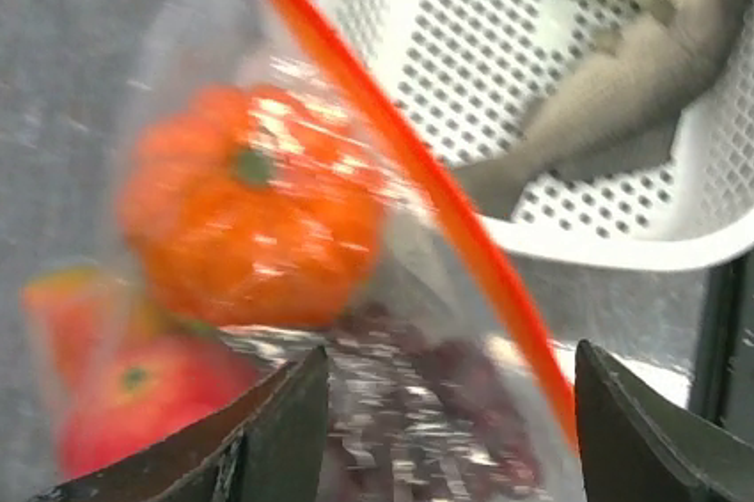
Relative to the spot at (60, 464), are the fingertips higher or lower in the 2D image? In the 2D image, the fingertips appear higher than the spot at (60, 464).
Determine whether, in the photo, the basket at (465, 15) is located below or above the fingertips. The basket at (465, 15) appears above the fingertips in the photo.
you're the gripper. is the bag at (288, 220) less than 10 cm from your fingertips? yes
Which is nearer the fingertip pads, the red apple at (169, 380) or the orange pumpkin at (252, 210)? The nearer one: the orange pumpkin.
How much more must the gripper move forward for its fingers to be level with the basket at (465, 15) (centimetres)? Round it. 32 cm.
